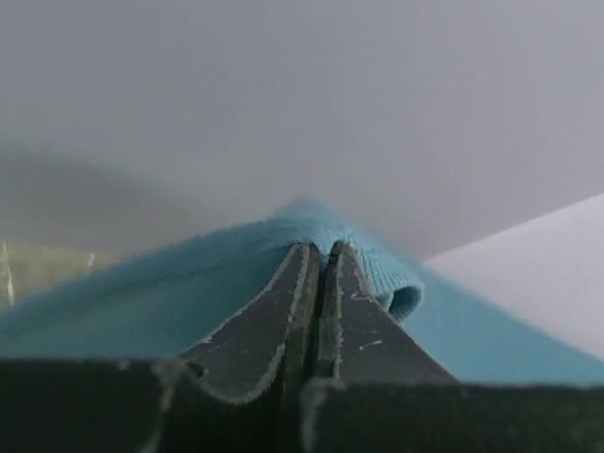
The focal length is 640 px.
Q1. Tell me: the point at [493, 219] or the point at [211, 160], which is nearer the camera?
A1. The point at [211, 160]

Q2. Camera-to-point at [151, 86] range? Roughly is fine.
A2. About 426 mm

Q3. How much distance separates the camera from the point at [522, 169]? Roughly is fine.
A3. About 695 mm

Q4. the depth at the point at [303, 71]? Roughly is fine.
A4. About 438 mm

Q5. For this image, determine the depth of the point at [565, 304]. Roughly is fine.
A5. About 856 mm

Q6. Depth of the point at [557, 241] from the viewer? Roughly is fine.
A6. About 874 mm

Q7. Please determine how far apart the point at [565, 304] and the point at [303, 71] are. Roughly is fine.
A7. About 594 mm

